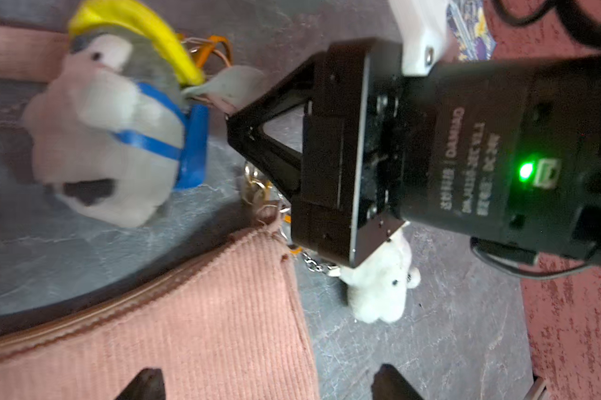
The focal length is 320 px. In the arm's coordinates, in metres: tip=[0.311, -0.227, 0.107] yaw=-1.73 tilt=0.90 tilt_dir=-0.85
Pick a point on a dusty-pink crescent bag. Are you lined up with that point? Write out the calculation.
Dusty-pink crescent bag: pixel (161, 341)
Going straight down, the gripper lands at: (167, 336)
Offset right in the image ≈ -0.002 m
Offset up in the image ≈ -0.001 m
Image right, in the arm's axes = (cos(yaw), sin(yaw)) = (cos(-1.73), sin(-1.73)) = (-0.159, -0.987)
Image up, in the arm's axes = (-sin(yaw), cos(yaw)) = (0.987, -0.159)
Move = offset right × image right + offset up × image up = -0.002 × (-0.159, -0.987) + (-0.001) × (0.987, -0.159) = (-0.001, 0.002) m
New position = tip + move = (0.311, -0.227) + (-0.001, 0.002) = (0.310, -0.225) m
Distance to move = √((-0.001)² + 0.002²) = 0.002 m
Lined up (within 0.02 m)? 0.002 < 0.02, so yes
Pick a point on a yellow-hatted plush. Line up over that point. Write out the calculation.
Yellow-hatted plush: pixel (108, 120)
Going straight down, the gripper lands at: (167, 336)
Offset right in the image ≈ -0.042 m
Offset up in the image ≈ 0.080 m
Image right, in the arm's axes = (cos(yaw), sin(yaw)) = (cos(-1.73), sin(-1.73)) = (-0.159, -0.987)
Image up, in the arm's axes = (-sin(yaw), cos(yaw)) = (0.987, -0.159)
Move = offset right × image right + offset up × image up = -0.042 × (-0.159, -0.987) + 0.080 × (0.987, -0.159) = (0.086, 0.029) m
New position = tip + move = (0.311, -0.227) + (0.086, 0.029) = (0.397, -0.198) m
Distance to move = √(0.086² + 0.029²) = 0.091 m
Already lined up (within 0.02 m)? 0.091 ≥ 0.02, so no
